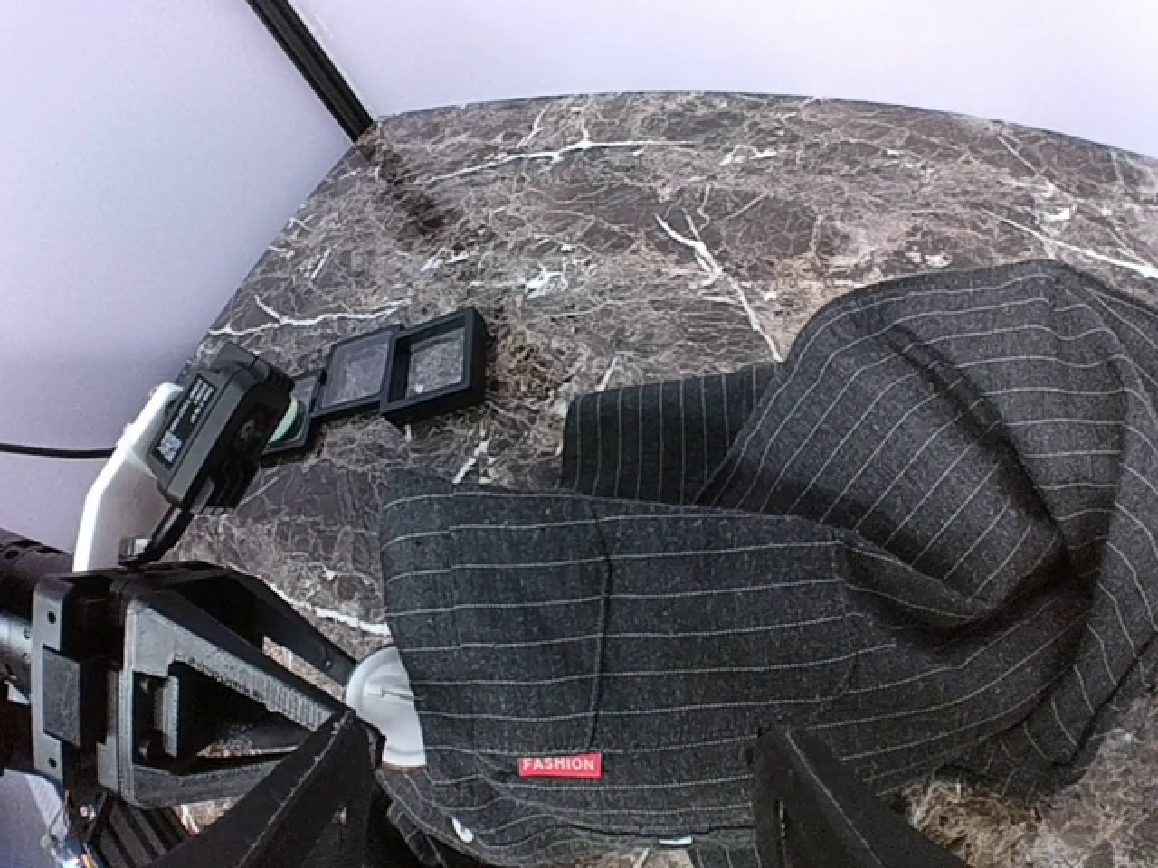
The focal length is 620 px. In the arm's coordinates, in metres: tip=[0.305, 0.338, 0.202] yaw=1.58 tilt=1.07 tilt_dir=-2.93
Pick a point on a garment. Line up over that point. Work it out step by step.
Garment: pixel (637, 628)
Going straight down, the gripper lands at: (662, 768)
Error right in the picture ≈ -0.003 m
Error up in the picture ≈ 0.040 m
Picture right, in the arm's axes = (cos(yaw), sin(yaw)) = (cos(1.58), sin(1.58)) = (-0.009, 1.000)
Picture up, in the arm's axes = (-sin(yaw), cos(yaw)) = (-1.000, -0.009)
Move = error right * picture right + error up * picture up = -0.003 * (-0.009, 1.000) + 0.040 * (-1.000, -0.009) = (-0.040, -0.003) m
Target = tip + move = (0.305, 0.338) + (-0.040, -0.003) = (0.265, 0.335) m
Length of the move = sqrt((-0.040)^2 + (-0.003)^2) = 0.040 m
Lined up before the move (within 0.02 m)? 0.040 >= 0.02, so no
